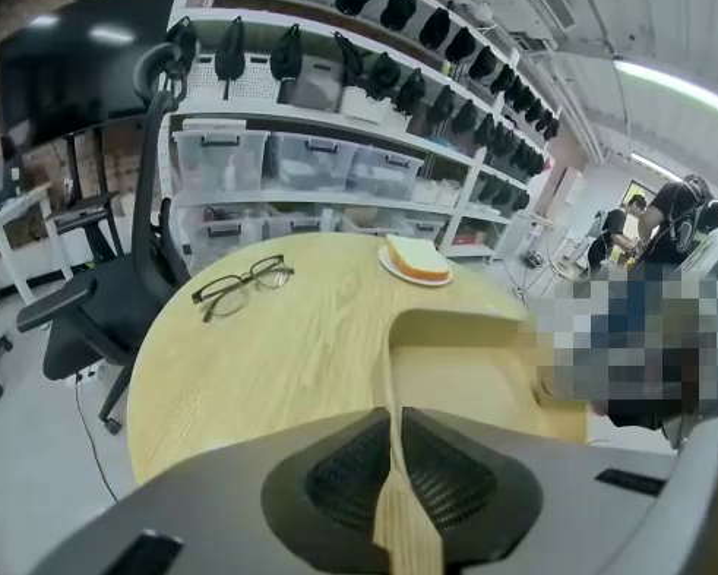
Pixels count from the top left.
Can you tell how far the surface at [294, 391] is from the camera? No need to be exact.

It's 20 cm away.

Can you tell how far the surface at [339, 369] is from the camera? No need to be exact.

It's 22 cm away.

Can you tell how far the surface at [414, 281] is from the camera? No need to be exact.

It's 37 cm away.

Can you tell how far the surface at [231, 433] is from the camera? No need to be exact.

It's 16 cm away.

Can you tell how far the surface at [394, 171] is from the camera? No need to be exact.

It's 131 cm away.

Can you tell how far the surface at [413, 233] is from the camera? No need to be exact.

It's 166 cm away.

